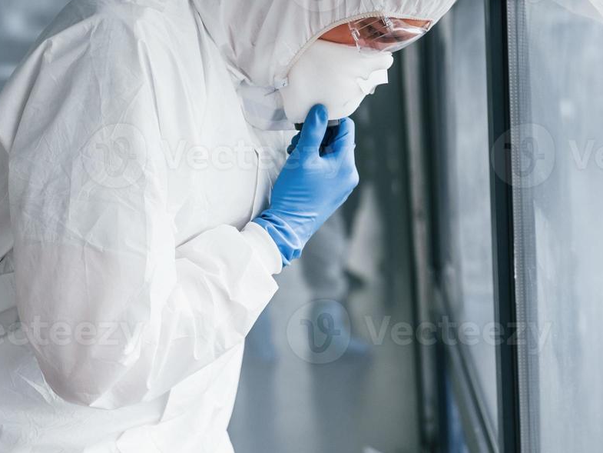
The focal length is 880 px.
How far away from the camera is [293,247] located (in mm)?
1198

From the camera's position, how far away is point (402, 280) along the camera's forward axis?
2.74 m

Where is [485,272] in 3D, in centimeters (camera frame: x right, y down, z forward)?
(37, 9, 174)

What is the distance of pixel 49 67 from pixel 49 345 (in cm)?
31

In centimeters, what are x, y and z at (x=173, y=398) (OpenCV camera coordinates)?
(-16, 22, 117)

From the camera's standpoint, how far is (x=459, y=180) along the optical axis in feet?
6.55

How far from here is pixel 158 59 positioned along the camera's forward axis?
1.02m

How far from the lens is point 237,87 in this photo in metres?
1.23

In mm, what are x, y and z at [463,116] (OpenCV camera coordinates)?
(340, -230, 1807)

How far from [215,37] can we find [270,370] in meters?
1.77

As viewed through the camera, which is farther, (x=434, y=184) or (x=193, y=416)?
(x=434, y=184)

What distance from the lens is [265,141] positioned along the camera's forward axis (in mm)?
1329

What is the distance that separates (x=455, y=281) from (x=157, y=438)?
3.69 ft

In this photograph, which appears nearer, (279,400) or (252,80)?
(252,80)

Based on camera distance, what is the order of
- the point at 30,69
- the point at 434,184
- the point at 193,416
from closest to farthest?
the point at 30,69
the point at 193,416
the point at 434,184

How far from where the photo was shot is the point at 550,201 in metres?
1.05

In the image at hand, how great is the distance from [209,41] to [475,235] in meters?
0.87

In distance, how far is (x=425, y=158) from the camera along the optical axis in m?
2.52

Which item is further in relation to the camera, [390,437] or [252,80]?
[390,437]

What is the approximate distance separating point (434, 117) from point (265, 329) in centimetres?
85

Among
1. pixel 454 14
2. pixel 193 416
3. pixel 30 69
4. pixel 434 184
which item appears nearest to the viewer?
pixel 30 69

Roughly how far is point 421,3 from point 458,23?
0.81 metres

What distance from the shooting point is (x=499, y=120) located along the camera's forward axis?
3.79ft
